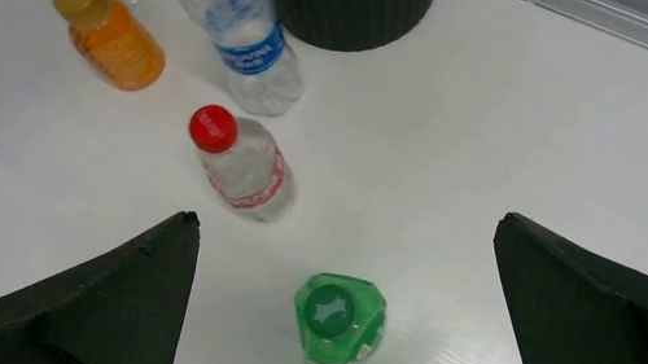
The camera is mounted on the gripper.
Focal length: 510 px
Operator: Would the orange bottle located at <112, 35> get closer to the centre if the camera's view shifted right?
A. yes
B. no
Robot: B
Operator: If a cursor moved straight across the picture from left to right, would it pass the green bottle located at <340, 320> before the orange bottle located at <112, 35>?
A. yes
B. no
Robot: B
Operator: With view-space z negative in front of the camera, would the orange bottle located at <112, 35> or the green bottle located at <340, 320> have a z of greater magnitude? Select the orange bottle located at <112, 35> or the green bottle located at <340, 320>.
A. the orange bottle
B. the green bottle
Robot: A
